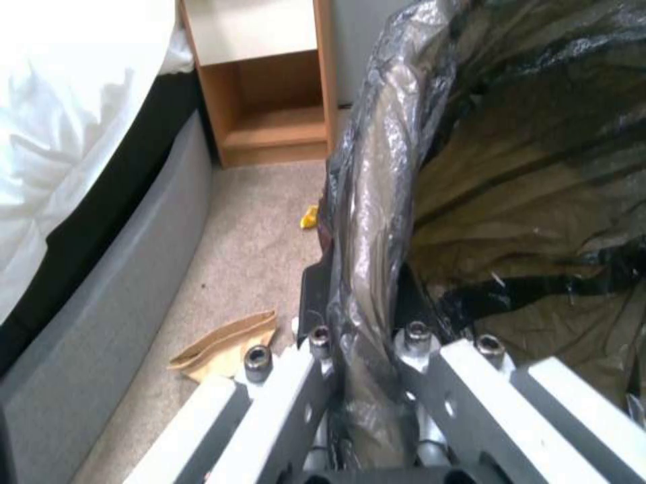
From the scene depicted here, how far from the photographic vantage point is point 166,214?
791 millimetres

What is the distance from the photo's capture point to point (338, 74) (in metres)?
1.366

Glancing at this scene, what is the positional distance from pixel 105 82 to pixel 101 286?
0.895 ft

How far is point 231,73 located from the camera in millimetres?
1269

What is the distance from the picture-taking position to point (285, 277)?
2.789 ft

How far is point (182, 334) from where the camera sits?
76.5 cm

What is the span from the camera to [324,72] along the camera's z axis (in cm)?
101.5

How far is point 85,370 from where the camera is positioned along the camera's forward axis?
58.4 cm

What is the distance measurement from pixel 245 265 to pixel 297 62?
2.409 feet

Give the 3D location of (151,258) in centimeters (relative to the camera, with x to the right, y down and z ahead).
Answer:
(-37.2, 2.3, 74.0)

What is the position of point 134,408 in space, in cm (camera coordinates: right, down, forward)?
(-36.6, 24.2, 66.2)

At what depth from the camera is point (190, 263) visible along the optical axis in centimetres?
89.8

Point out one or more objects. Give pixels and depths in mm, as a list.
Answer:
- flattened brown paper bag (225,343): 726 mm

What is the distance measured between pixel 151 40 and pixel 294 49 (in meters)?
0.429

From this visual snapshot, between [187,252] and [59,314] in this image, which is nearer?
[59,314]

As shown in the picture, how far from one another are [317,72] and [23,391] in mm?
1172

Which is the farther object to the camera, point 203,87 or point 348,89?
point 348,89

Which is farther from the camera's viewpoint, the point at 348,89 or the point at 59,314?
the point at 348,89
